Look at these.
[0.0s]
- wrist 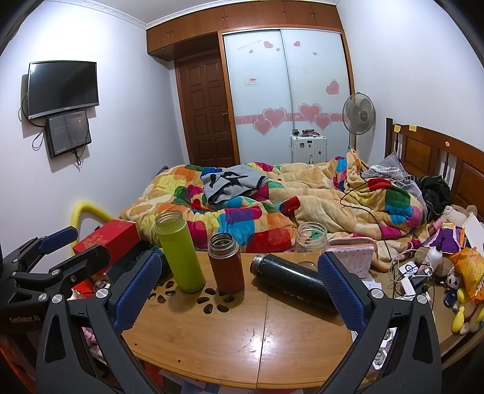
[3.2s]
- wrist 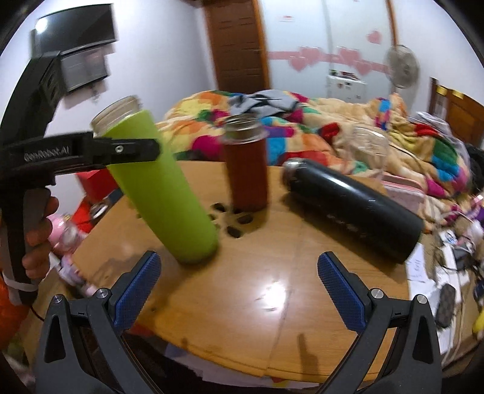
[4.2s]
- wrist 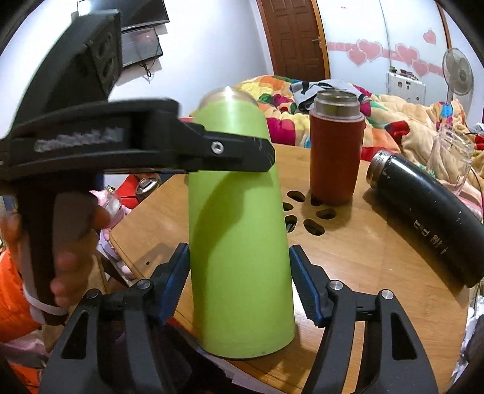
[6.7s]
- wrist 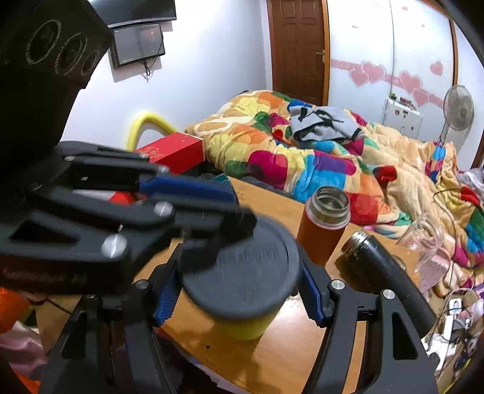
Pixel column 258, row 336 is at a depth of 7.6 inches.
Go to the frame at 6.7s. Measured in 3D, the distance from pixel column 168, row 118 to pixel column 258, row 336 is 61.1 inches.
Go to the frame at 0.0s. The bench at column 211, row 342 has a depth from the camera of 10.1 inches.
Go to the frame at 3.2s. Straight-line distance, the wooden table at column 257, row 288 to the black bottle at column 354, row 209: 5.5 inches.
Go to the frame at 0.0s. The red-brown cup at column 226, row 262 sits 12.6 inches from the camera.
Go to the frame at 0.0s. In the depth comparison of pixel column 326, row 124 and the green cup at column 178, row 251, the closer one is the green cup at column 178, row 251.
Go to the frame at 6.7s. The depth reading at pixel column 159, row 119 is 48.6 inches.
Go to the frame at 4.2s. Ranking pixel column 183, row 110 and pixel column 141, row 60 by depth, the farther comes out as pixel column 183, row 110.
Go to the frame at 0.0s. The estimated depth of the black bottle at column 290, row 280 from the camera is 12.3 inches.
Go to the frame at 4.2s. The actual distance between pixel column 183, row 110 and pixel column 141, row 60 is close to 23.9 inches.
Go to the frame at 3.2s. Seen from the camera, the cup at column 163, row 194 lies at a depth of 5.8 inches.
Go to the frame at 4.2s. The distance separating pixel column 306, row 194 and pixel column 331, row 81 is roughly 31.9 inches.
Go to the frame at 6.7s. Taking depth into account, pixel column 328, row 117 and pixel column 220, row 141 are 19.4 inches apart.
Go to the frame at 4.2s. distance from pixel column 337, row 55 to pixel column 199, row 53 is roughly 55.4 inches
